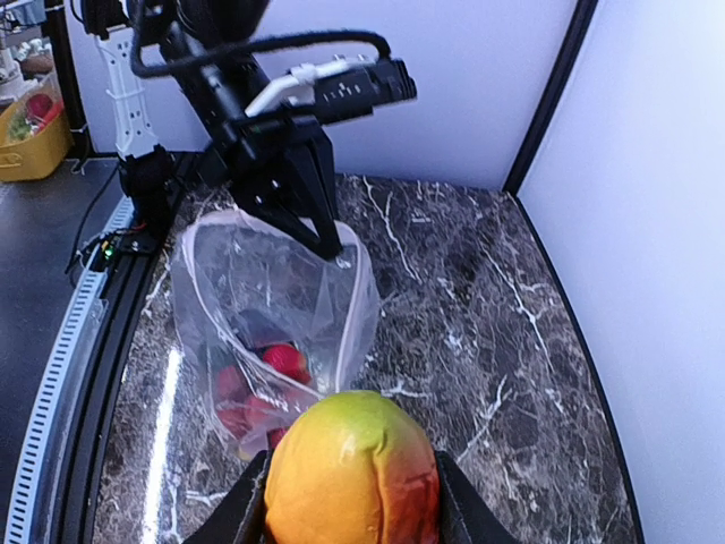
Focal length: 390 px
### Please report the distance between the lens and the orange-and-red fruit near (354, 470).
Looks like 69 mm.

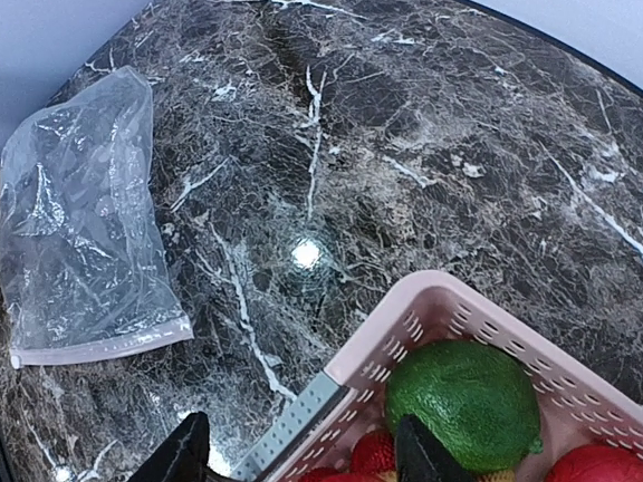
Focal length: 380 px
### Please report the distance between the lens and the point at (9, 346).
Looks like 339 mm.

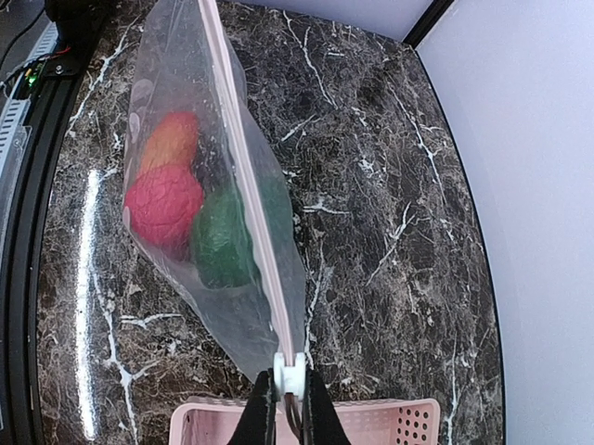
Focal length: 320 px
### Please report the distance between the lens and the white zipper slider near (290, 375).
Looks like 84 mm.

